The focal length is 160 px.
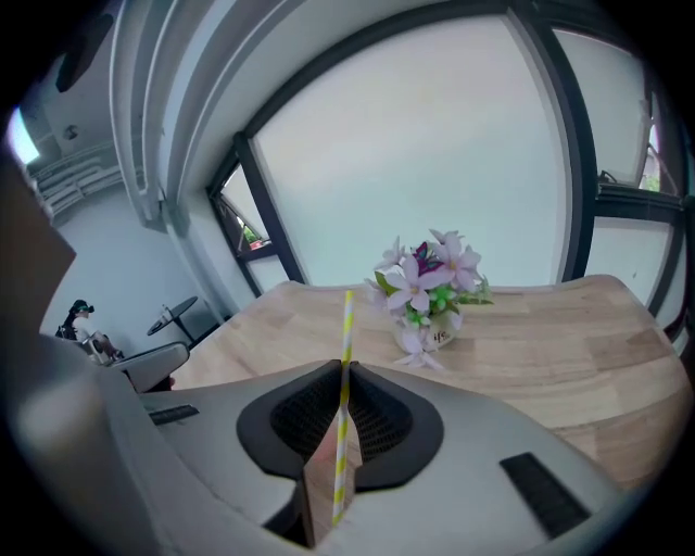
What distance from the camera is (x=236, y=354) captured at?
0.413 meters

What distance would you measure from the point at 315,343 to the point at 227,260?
173.6 cm

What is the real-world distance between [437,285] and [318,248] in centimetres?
96.2

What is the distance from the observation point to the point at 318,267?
1158mm

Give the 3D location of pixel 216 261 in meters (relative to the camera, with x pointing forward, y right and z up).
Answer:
(1.451, -1.388, 0.171)

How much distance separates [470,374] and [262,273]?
1.798 m

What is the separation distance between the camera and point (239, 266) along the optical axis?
1653 millimetres

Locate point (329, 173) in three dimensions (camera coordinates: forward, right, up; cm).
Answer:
(75.8, -9.7, 53.7)

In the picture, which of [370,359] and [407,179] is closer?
[370,359]

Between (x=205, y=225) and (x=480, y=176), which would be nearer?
(x=480, y=176)

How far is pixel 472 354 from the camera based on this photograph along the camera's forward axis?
0.736 feet

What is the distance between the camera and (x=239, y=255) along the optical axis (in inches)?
63.77

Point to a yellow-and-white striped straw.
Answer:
(345, 327)

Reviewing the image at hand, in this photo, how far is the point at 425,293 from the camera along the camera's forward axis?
173mm

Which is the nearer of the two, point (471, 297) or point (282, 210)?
point (471, 297)

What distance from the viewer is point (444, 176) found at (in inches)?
21.02

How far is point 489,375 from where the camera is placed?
0.182 meters

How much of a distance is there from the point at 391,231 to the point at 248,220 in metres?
1.353
